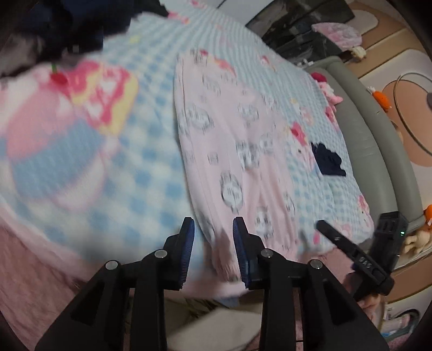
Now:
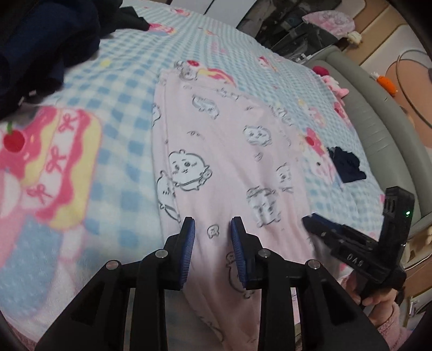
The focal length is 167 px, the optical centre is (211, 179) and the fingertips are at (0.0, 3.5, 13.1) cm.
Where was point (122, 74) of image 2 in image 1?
[149, 51]
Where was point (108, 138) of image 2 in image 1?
[142, 90]
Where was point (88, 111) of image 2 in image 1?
[126, 70]
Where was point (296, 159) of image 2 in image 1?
[278, 138]
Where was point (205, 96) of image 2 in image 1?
[212, 78]
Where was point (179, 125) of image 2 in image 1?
[193, 94]
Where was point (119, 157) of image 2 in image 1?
[150, 104]
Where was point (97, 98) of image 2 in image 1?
[132, 63]
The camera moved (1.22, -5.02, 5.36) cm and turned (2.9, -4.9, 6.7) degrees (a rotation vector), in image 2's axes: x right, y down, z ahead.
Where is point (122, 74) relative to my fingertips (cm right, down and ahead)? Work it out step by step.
Same point in image 1: (149, 51)
Lens distortion: large, but it has little effect on this depth
Without the rotation = (149, 51) rotated by (-2.9, 4.9, -6.7) degrees = (154, 74)
Shift in x = 154 − 122 = 32 px
Pixels from centre = 154 − 211 = -57 px
Depth = (focal length × move right − pixels from centre × move ahead) ÷ shift = (167 × 1.22 − (-57) × 5.36) ÷ 32 = (203.74 − (-305.52)) ÷ 32 = 509.26 ÷ 32 = 15.9 cm
Right of the camera ≈ -11.4 cm
Down from the camera ≈ -13.4 cm
Offset = (right, down, depth) − fingertips = (-11.4, -13.4, 15.9) − (0.0, 3.5, 13.1) = (-11.4, -16.9, 2.8) cm
Between the fingers? no
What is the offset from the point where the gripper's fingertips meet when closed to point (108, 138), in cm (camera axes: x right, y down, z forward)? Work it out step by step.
Same point in image 1: (142, 90)
Lens distortion: large, but it has little effect on this depth
Without the rotation = (142, 90) rotated by (-2.9, 4.9, -6.7) degrees = (151, 111)
Shift in x = 151 − 108 = 43 px
Pixels from centre = 151 − 211 = -60 px
Depth = (focal length × move right − pixels from centre × move ahead) ÷ shift = (167 × 1.22 − (-60) × 5.36) ÷ 43 = (203.74 − (-321.6)) ÷ 43 = 525.34 ÷ 43 = 12.2 cm
Right of the camera ≈ -9.0 cm
Down from the camera ≈ -3.6 cm
Offset = (right, down, depth) − fingertips = (-9.0, -3.6, 12.2) − (0.0, 3.5, 13.1) = (-9.0, -7.1, -0.9) cm
Between the fingers? no
